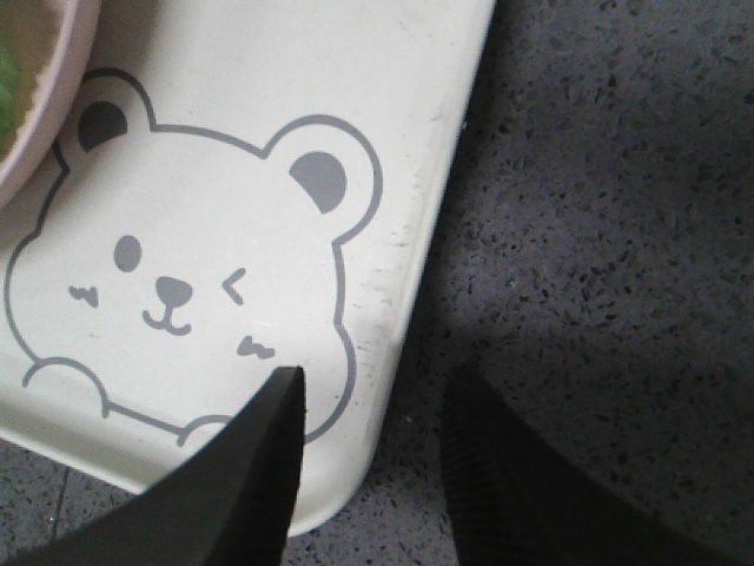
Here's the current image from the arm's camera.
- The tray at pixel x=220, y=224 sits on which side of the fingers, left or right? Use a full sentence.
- To bring the tool in line with the tray at pixel x=220, y=224, nudge it left.
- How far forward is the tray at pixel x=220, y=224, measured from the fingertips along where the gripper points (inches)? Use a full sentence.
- Along where the gripper points, the separation between its tips and the tray at pixel x=220, y=224 is 2.3 inches.
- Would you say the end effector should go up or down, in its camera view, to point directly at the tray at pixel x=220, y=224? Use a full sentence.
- The gripper, to aim squarely at the tray at pixel x=220, y=224, must move in the image up.
